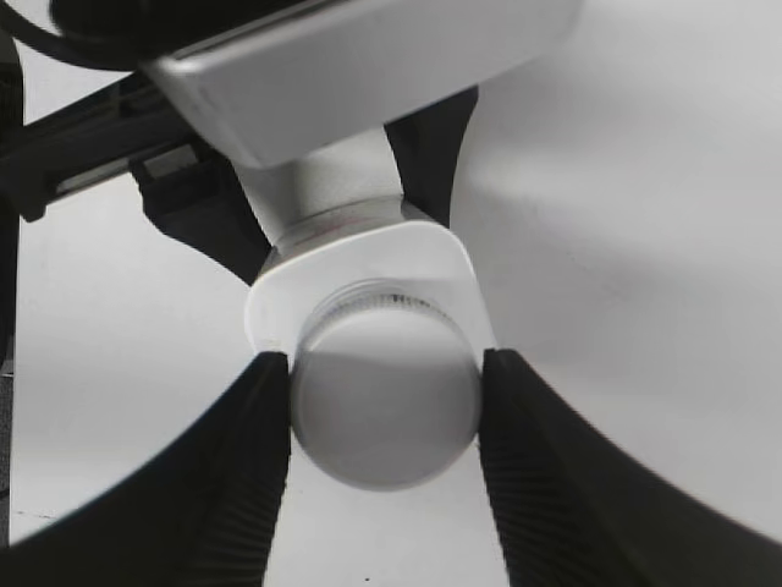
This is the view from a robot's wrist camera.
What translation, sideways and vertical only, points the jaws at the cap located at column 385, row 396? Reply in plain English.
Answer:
Pointing the fingers straight at the cap located at column 385, row 396 calls for a shift of 0.0 in left and 0.1 in up.
